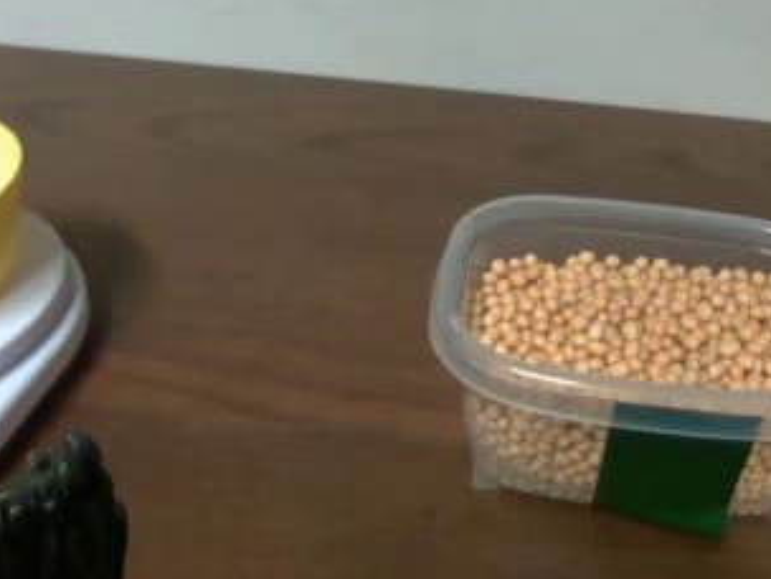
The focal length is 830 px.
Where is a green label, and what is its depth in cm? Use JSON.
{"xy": [665, 483], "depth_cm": 28.1}
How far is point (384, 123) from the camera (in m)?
0.56
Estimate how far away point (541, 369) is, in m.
0.26
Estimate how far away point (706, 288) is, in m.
0.33
